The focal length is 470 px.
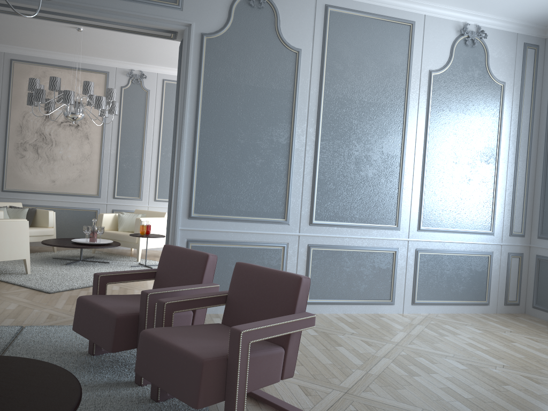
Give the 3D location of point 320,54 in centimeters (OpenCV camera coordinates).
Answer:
(38, -118, 394)

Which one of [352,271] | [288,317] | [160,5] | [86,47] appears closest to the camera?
[288,317]

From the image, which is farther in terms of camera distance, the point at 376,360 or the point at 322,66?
the point at 322,66

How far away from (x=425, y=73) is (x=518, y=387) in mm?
2673

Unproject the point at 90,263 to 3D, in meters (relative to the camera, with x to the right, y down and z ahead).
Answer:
(-2.16, 0.78, 5.59)

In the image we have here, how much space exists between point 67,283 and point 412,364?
3163 millimetres

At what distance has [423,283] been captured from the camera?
427cm

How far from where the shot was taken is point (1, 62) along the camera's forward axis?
653cm

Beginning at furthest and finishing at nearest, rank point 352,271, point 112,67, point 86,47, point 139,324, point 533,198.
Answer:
point 112,67, point 86,47, point 533,198, point 352,271, point 139,324

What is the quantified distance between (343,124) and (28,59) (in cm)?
496

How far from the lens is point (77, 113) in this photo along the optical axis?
546cm

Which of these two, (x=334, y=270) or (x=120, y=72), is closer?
(x=334, y=270)

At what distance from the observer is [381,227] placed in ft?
13.5

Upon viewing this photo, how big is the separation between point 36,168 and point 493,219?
589 centimetres

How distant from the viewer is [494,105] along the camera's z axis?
4.43 m

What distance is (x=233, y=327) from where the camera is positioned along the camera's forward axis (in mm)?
1804

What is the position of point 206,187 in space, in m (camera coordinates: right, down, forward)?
(-0.53, -0.08, 3.71)

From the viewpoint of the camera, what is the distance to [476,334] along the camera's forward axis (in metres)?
3.71

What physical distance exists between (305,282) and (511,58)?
357 cm

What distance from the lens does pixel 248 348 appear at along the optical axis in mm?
1799

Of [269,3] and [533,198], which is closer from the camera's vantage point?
[269,3]

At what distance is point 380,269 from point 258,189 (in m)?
1.31

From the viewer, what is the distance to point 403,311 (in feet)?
13.9
